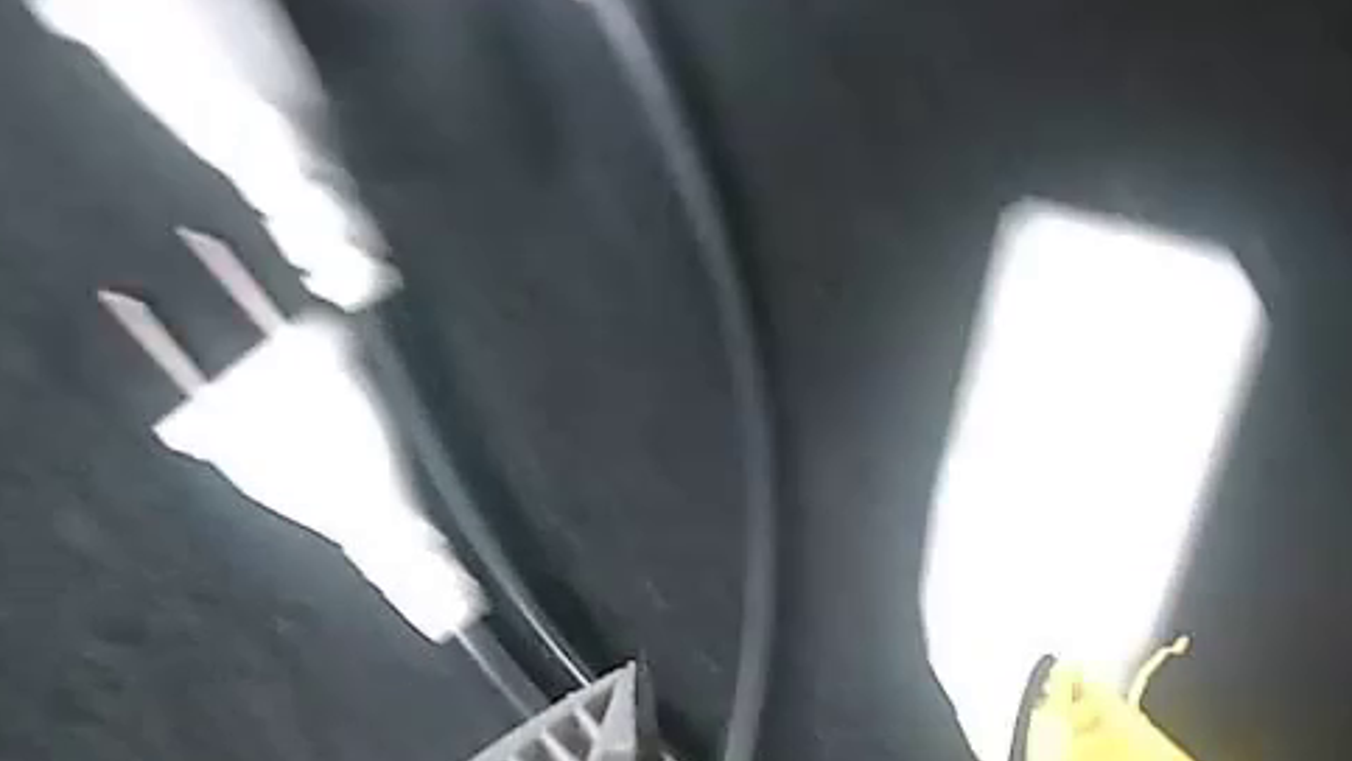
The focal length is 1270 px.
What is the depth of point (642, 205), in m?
0.148
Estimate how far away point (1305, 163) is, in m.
0.140
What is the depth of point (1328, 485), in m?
0.148
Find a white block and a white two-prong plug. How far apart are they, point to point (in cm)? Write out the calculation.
White block: pixel (1079, 449), depth ≈ 14.8 cm
White two-prong plug: pixel (300, 437), depth ≈ 14.7 cm
Offset across the image ≈ 9.0 cm
Depth offset = 14.8 − 14.7 = 0.1 cm
Total distance = √(offset across the image² + depth offset²) = √(9.0² + 0.1²) = 9.0 cm
